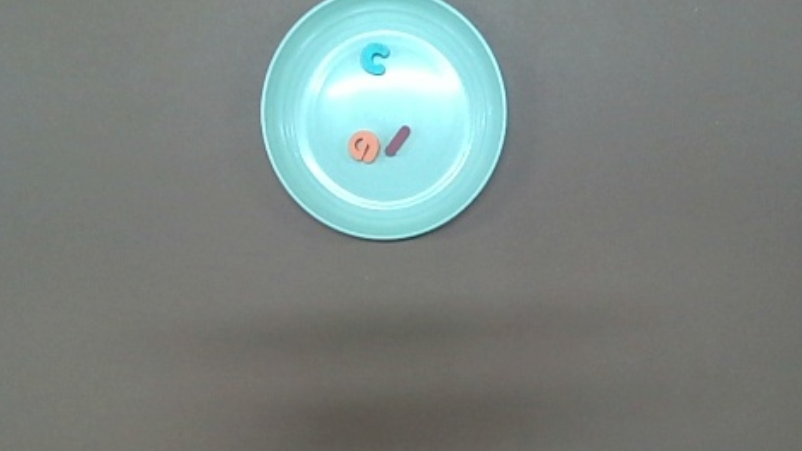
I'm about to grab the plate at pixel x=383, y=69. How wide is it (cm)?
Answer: 19.7 centimeters
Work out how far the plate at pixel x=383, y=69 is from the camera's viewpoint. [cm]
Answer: 54.2 centimeters
